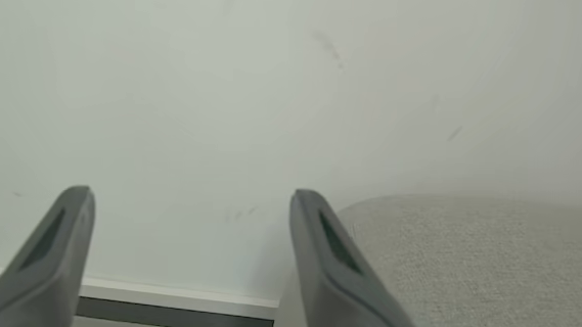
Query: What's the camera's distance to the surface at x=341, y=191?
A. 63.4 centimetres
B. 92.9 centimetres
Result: A
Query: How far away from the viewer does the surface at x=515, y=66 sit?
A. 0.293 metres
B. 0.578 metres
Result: B
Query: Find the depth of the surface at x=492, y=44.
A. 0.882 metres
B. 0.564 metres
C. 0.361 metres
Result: B
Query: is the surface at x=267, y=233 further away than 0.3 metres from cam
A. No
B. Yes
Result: B
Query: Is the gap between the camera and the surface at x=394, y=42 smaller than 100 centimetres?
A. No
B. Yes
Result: B
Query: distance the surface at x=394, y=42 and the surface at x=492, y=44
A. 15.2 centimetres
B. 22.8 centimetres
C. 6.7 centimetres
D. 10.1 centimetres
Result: D
